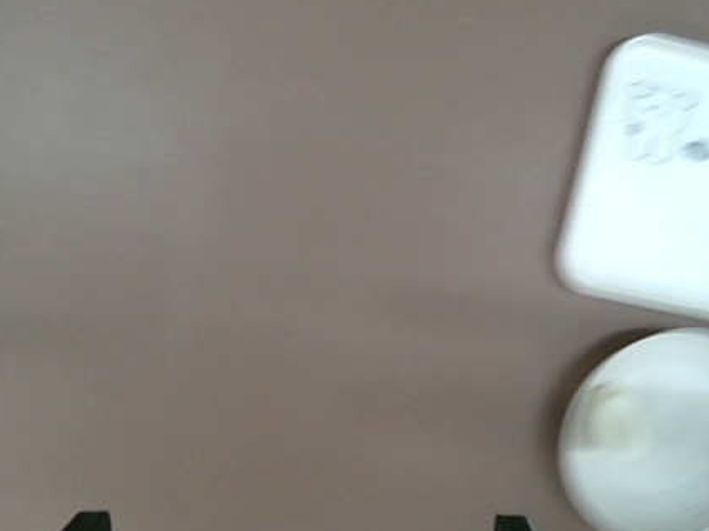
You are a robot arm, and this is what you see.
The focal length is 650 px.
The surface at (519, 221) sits 56.6 cm from the camera.
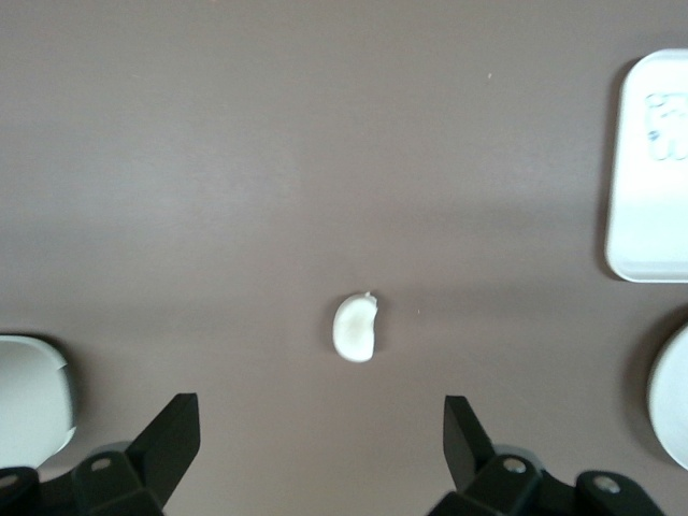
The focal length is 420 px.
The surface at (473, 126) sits 40.7 cm from the camera.
